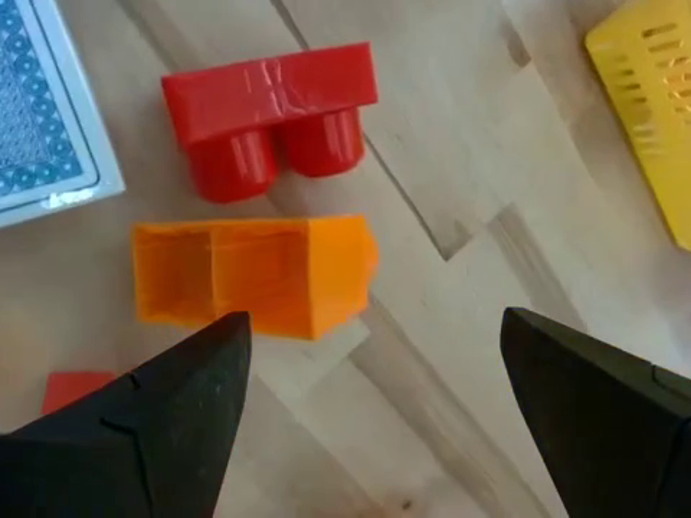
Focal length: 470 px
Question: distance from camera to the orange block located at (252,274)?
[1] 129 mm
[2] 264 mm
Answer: [1]

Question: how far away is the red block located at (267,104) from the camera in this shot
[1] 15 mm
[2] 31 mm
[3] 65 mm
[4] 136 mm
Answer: [4]

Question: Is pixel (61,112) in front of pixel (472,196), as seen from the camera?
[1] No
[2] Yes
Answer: [2]

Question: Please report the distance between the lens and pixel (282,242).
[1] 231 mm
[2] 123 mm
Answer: [2]

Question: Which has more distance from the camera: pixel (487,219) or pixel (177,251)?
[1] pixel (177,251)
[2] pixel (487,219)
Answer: [2]

